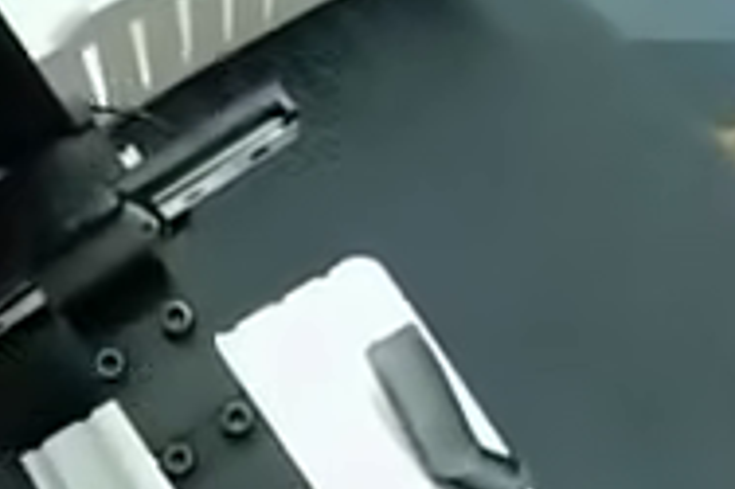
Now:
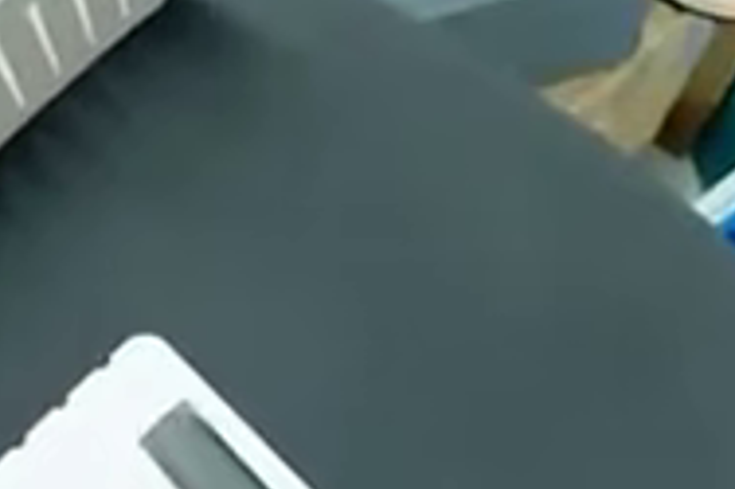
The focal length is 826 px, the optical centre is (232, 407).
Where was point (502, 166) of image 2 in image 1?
[685, 189]
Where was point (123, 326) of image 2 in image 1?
[344, 244]
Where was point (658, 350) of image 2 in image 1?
out of view
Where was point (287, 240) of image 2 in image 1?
[499, 205]
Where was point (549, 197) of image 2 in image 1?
[719, 226]
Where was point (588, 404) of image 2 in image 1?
[726, 411]
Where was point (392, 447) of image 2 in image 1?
[565, 410]
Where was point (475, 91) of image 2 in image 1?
[670, 118]
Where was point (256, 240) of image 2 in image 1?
[471, 198]
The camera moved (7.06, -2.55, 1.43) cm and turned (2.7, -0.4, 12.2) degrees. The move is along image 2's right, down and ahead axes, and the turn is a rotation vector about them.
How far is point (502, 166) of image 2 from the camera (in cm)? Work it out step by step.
Match in image 1: (685, 189)
Lens distortion: too large to triangulate
Depth by eye ≈ 29.8 cm
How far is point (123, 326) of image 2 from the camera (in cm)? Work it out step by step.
Match in image 1: (344, 244)
Lens distortion: small
With the camera's turn undone = (344, 244) rotated by (-2.7, 0.4, -12.2) degrees = (316, 263)
Shift in x = 316 − 123 = 193 px
Pixels from centre = 316 − 232 = 84 px
Depth = (focal length × move right − pixels from centre × move ahead) / shift = (826 × 7.06 − 84 × 1.43) / 193 = (5831.56 − 120.12) / 193 = 5711.44 / 193 = 29.6 cm
